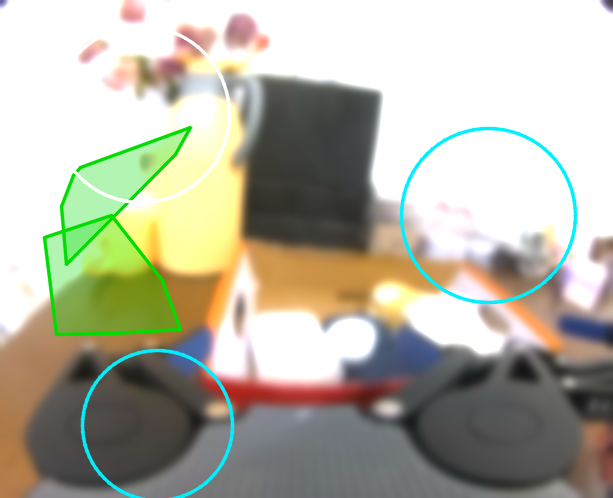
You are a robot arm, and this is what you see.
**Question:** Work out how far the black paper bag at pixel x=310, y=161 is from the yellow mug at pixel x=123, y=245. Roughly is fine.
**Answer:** About 14 in

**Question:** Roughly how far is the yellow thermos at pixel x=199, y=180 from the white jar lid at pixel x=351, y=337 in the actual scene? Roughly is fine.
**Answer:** About 11 in

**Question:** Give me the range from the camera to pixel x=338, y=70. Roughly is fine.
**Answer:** About 21 in

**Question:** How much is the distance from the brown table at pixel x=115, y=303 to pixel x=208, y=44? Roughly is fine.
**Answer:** About 16 in

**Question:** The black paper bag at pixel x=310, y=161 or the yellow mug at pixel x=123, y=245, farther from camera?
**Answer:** The black paper bag

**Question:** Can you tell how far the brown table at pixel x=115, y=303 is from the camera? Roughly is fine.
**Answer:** About 12 in

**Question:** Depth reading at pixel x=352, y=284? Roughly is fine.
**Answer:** About 15 in

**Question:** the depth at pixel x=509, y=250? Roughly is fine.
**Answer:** About 25 in

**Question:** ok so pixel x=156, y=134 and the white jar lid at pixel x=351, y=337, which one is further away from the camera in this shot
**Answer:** Pixel x=156, y=134

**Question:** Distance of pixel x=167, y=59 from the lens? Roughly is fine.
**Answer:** About 13 in

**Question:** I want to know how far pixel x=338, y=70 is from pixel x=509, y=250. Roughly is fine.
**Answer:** About 25 in

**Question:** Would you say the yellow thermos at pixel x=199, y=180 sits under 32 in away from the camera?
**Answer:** Yes

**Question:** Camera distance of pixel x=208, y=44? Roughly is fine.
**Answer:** About 13 in

